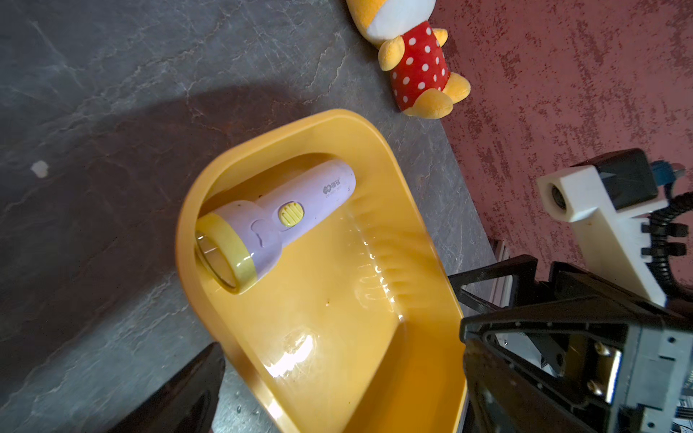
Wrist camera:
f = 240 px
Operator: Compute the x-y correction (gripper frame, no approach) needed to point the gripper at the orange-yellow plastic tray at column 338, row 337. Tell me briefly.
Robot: The gripper should go 0.5 cm left and 9.4 cm down.
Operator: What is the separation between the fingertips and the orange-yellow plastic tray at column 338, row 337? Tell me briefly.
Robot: The fingertips are 12.3 cm from the orange-yellow plastic tray.
